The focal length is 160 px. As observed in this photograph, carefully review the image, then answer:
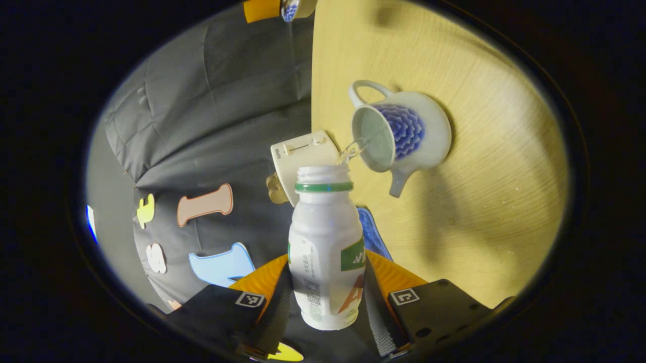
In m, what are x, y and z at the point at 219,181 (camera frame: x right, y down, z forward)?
(-0.433, -0.010, 0.575)

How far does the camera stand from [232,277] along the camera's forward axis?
1.344 feet

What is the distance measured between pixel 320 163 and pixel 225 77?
0.543m

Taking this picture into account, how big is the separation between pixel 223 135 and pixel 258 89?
28.5cm

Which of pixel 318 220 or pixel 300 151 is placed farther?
pixel 300 151

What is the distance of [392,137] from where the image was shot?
0.333 ft

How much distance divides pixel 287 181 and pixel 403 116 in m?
0.326

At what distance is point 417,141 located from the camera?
0.343 feet

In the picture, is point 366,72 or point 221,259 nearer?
point 366,72

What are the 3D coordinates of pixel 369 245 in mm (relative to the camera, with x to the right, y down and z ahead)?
(113, 170, 354)

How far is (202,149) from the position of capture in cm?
59.2

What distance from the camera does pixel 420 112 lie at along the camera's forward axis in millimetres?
100

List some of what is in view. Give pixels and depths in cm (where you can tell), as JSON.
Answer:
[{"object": "wooden table", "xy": [480, 201]}, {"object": "open white teapot", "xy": [404, 133], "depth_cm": 10.1}, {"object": "white water bottle", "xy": [325, 241]}]

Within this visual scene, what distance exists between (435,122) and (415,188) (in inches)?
4.63

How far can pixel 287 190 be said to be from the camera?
41.5 centimetres

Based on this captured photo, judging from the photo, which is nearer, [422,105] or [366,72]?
[422,105]

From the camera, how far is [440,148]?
108 millimetres

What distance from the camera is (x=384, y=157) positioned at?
5.01 inches
